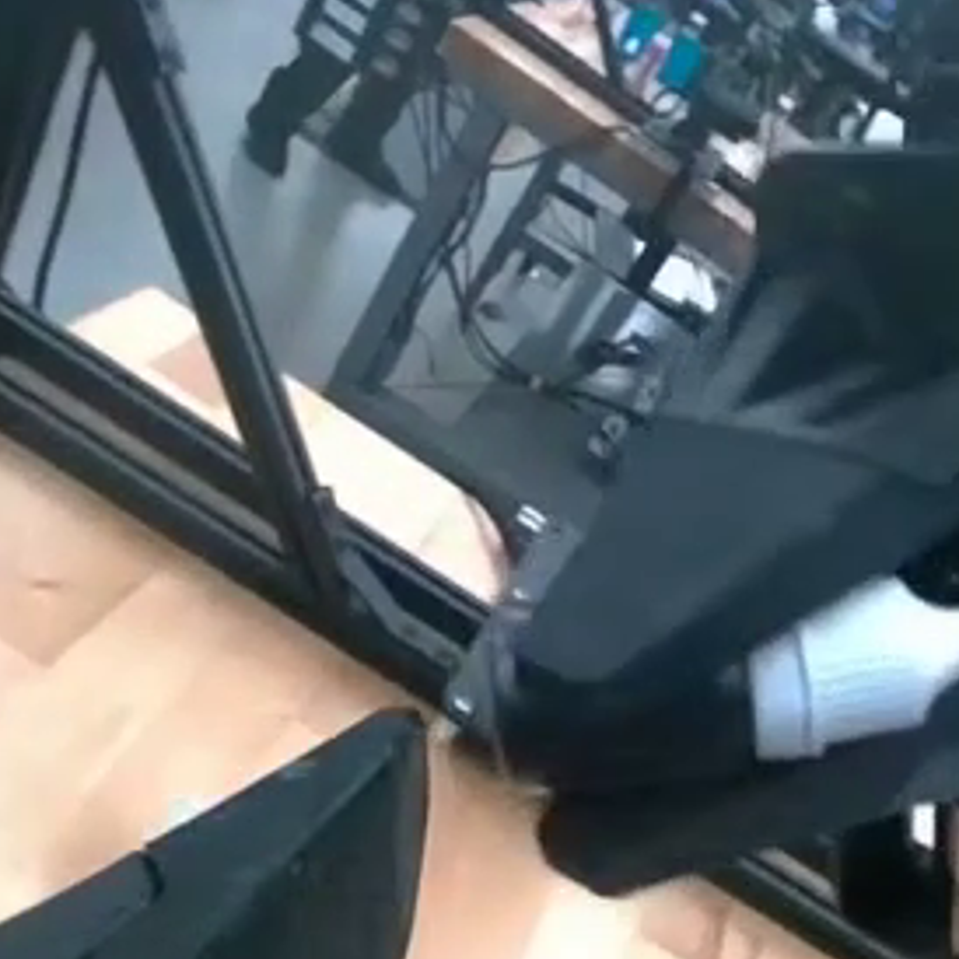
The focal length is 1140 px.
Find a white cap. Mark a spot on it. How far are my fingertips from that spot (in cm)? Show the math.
Where the fingertips would meet: at (724, 777), depth ≈ 10.9 cm
White cap: at (852, 677), depth ≈ 10.5 cm
Forward = object depth - fingertip depth = 10.5 - 10.9 = -0.4 cm
Right of the fingertips ≈ 1.1 cm
Down from the fingertips ≈ -1.0 cm
Straight-line distance = √(forward² + right² + down²) = √((-0.4)² + 1.1² + (-1.0)²) = 1.5 cm
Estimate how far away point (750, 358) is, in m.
0.12
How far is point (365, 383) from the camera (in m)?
2.11
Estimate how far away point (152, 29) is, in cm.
44.9
